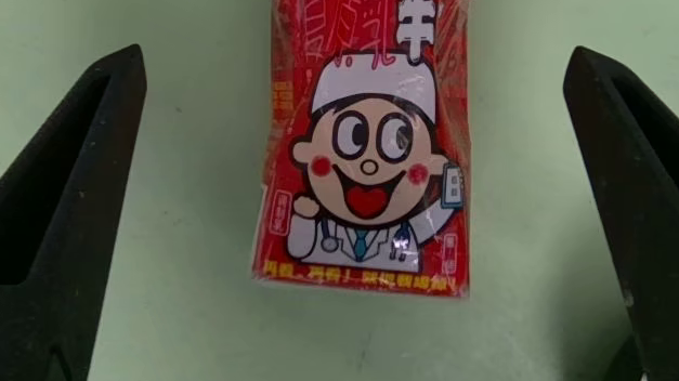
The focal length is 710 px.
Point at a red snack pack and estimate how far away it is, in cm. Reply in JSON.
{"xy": [365, 176], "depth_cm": 14.8}
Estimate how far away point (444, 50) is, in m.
0.152
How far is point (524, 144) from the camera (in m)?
0.185
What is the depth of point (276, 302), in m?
0.187
